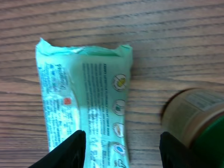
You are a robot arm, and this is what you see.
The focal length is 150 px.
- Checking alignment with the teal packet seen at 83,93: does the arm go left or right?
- left
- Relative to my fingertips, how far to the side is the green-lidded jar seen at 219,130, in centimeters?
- 4.5 cm right
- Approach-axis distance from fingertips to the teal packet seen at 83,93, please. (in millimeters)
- about 28 mm
